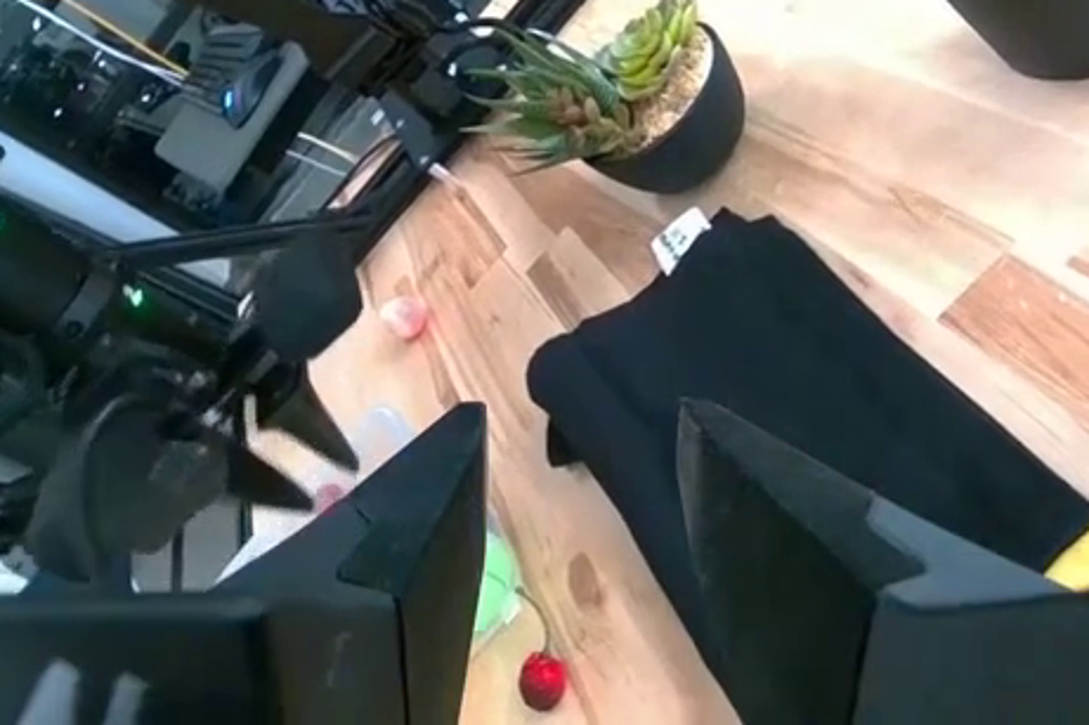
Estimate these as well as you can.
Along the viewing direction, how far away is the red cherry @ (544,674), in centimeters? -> Maybe 34.6 centimeters.
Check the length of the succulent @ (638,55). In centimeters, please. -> Roughly 6.1 centimeters.
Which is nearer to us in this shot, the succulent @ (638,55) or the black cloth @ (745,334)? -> the black cloth
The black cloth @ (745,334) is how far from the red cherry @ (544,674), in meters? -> Roughly 0.182 meters.
